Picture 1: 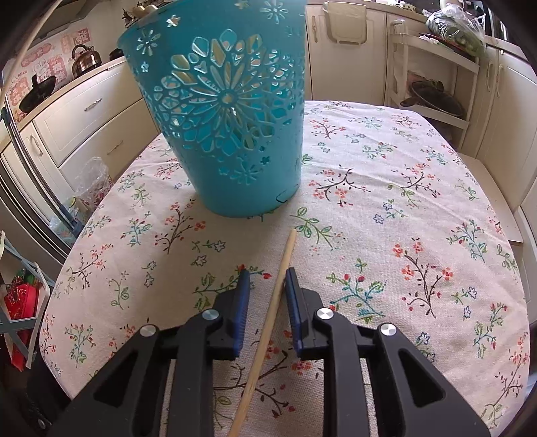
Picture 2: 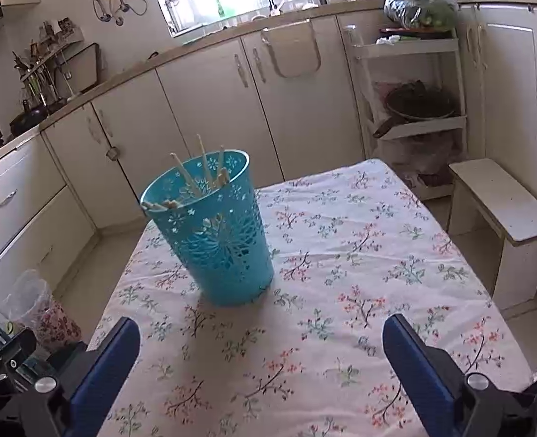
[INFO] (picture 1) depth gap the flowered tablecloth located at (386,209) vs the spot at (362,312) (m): 0.046
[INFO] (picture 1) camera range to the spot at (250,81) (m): 0.084
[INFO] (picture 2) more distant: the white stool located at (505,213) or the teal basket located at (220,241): white stool
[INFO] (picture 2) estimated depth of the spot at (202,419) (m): 0.241
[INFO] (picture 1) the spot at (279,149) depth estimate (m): 0.129
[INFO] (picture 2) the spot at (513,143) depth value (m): 0.632
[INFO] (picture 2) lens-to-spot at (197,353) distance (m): 0.316
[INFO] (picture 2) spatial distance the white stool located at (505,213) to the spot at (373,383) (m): 0.596
